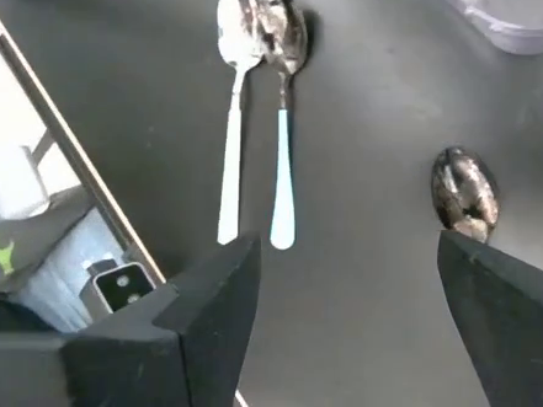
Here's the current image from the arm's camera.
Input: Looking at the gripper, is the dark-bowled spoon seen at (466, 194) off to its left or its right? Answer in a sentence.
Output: To bring the tool in line with the dark-bowled spoon seen at (466, 194), nudge it right.
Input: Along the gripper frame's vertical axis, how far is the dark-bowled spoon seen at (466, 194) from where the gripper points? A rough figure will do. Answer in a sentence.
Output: In the end effector's frame, the vertical correction needed to align with the dark-bowled spoon seen at (466, 194) is 3 centimetres down.
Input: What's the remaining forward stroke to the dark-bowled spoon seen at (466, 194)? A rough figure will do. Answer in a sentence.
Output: The dark-bowled spoon seen at (466, 194) lies ahead of the gripper tips, along the gripper axis, by 11 centimetres.
